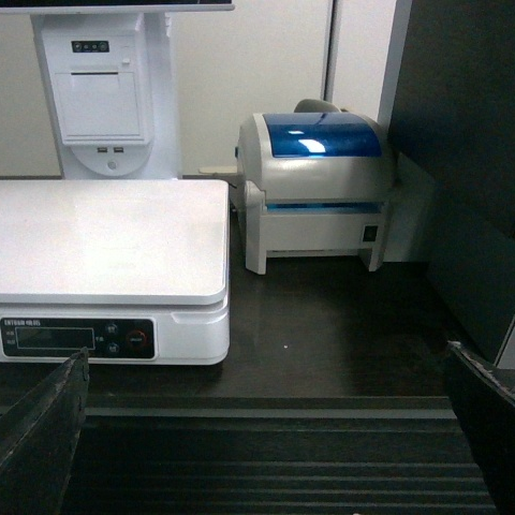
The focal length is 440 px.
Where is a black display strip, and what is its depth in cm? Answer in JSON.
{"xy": [27, 337], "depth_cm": 36.7}
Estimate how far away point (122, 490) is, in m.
0.416
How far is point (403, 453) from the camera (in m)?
0.398
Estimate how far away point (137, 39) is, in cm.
54.0
